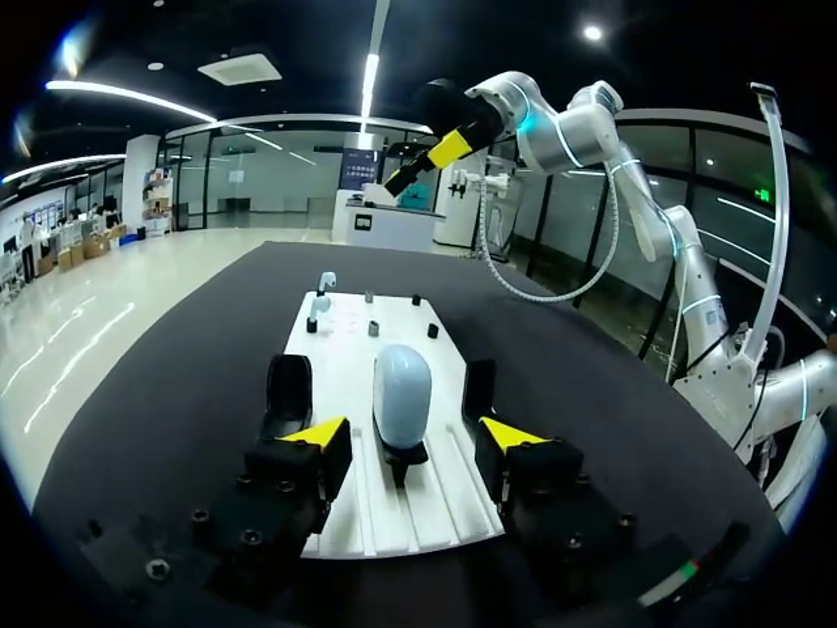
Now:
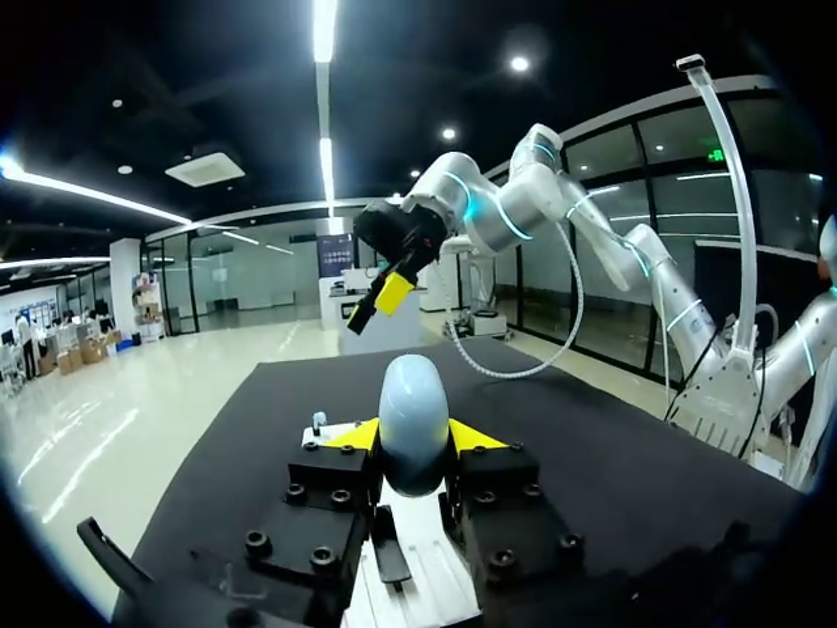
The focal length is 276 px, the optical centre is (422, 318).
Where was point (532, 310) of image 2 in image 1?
[543, 270]
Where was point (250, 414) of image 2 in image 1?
[248, 278]
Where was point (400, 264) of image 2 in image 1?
[461, 128]
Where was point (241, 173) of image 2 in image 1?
[277, 76]
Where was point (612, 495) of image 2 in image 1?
[632, 431]
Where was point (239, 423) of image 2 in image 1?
[234, 285]
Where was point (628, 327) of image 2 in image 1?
[629, 316]
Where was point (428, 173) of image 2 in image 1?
[489, 80]
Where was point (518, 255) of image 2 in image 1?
[542, 213]
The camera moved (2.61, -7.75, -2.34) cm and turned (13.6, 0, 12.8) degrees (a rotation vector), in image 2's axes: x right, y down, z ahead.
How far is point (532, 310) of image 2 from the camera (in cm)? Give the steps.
In image 1: (543, 270)
Lens distortion: too large to triangulate
Depth by eye ≈ 337.7 cm
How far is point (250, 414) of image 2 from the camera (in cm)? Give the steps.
In image 1: (248, 278)
Lens distortion: too large to triangulate
Depth by eye ≈ 38.6 cm
